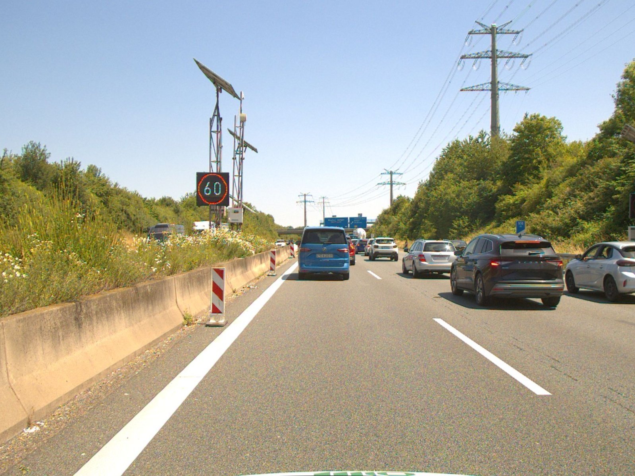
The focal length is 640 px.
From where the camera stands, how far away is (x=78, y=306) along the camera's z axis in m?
6.74

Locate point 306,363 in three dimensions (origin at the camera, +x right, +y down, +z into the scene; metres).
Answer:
(-0.13, 1.45, 7.80)

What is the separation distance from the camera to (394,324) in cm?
1128

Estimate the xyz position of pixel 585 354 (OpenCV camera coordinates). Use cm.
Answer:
(354, 146, 841)

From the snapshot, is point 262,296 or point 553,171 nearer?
point 262,296

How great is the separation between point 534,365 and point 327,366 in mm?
2480

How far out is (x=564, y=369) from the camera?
751 centimetres

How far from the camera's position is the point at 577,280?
18105mm

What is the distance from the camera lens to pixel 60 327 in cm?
622

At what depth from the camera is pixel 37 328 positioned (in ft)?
18.7

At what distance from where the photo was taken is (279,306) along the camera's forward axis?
14.0 m

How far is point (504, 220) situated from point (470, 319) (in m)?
53.8

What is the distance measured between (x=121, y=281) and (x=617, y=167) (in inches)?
1487

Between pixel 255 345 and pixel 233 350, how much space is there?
463mm

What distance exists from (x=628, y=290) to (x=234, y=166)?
55.4ft

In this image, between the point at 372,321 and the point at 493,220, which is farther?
the point at 493,220

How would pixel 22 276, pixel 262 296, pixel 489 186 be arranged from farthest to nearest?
pixel 489 186 → pixel 262 296 → pixel 22 276

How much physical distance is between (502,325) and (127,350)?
21.6ft

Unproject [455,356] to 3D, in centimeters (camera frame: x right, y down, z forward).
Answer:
(177, 146, 821)

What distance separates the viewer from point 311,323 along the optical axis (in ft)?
37.1

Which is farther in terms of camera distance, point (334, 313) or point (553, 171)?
point (553, 171)

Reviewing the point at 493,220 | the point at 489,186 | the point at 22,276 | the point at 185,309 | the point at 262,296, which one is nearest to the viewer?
the point at 22,276

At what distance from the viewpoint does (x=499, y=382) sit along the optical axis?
6.73 metres
